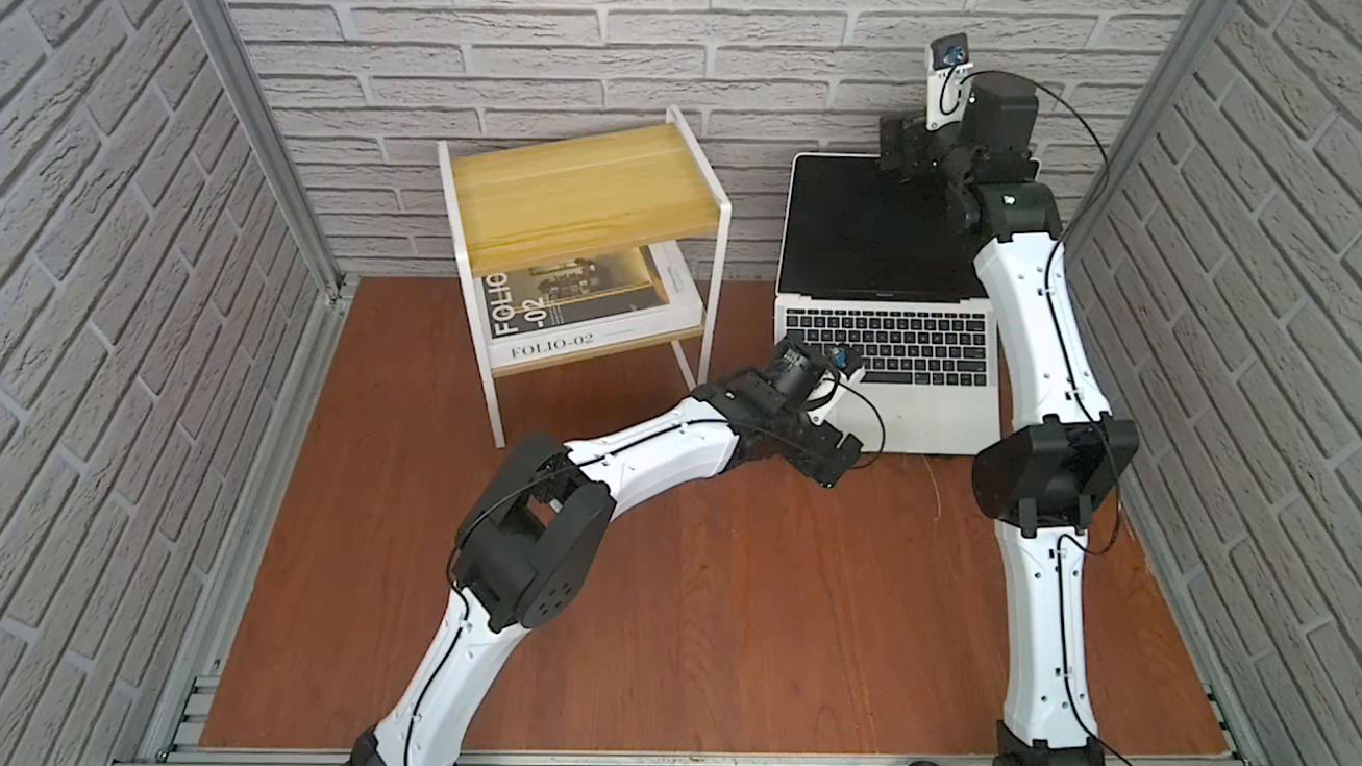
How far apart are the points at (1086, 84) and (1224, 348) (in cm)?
38.0
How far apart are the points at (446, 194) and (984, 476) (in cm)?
61.1
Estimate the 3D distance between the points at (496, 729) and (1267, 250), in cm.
98.6
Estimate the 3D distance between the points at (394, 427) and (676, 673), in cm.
50.4
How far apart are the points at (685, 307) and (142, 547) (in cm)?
66.1
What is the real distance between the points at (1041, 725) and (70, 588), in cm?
89.8
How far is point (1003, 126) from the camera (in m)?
0.69
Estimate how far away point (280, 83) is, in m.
1.00
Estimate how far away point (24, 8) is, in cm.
64.6
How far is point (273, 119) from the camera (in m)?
1.03
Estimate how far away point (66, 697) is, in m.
0.71
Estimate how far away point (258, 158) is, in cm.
104.7
